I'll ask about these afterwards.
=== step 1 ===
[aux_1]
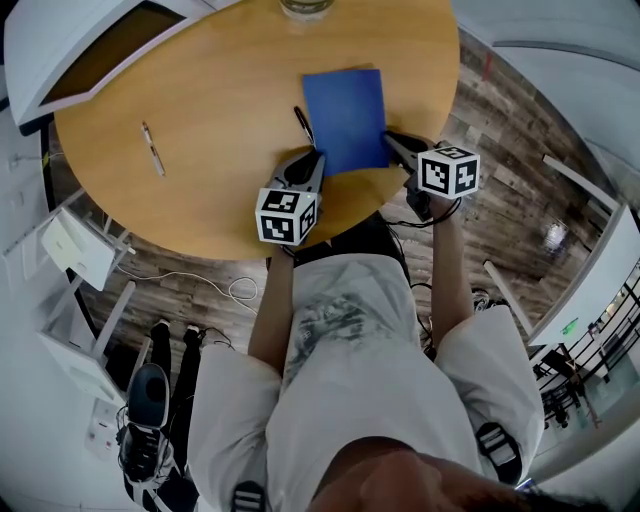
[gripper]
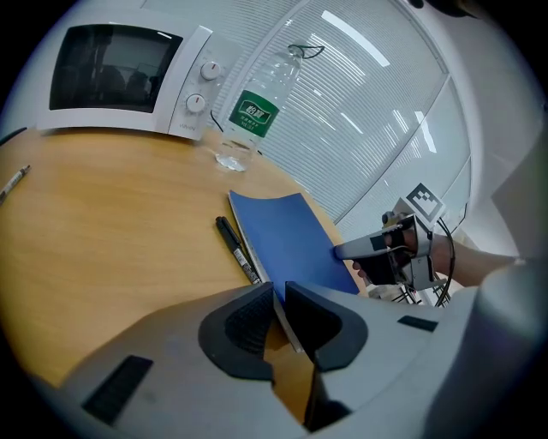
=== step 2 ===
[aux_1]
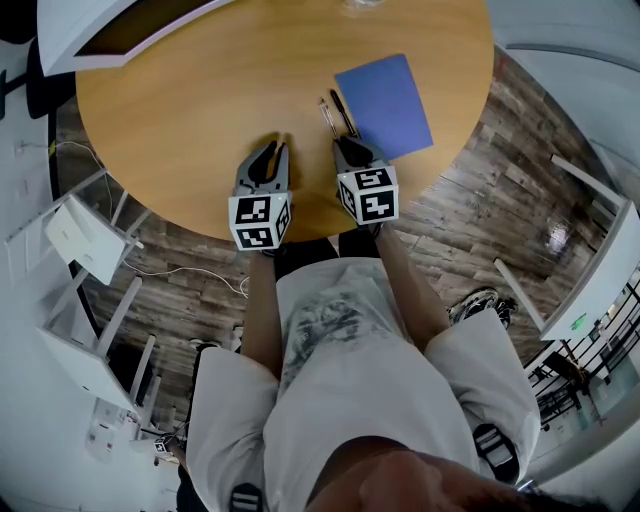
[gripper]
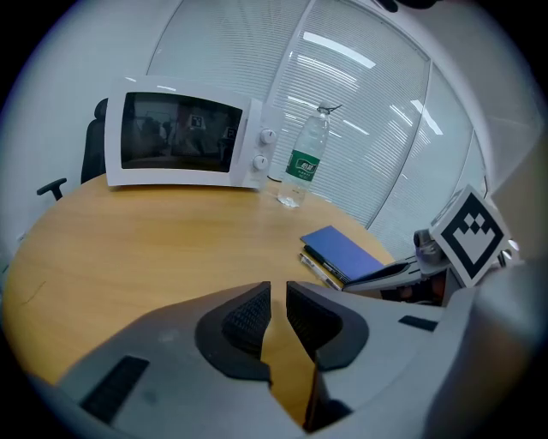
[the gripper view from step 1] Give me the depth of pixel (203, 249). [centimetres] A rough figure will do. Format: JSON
{"value_cm": 11}

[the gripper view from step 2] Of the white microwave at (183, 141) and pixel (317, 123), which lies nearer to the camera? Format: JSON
{"value": "white microwave at (183, 141)"}

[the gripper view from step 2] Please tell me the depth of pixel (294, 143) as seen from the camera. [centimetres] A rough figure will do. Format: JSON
{"value_cm": 73}

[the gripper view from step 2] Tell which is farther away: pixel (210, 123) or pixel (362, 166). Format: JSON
{"value": "pixel (362, 166)"}

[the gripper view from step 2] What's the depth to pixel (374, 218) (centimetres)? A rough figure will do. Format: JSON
{"value_cm": 95}

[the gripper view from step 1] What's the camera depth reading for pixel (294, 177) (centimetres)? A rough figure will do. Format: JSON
{"value_cm": 79}

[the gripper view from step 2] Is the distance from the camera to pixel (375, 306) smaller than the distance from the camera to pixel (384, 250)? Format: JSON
{"value": true}

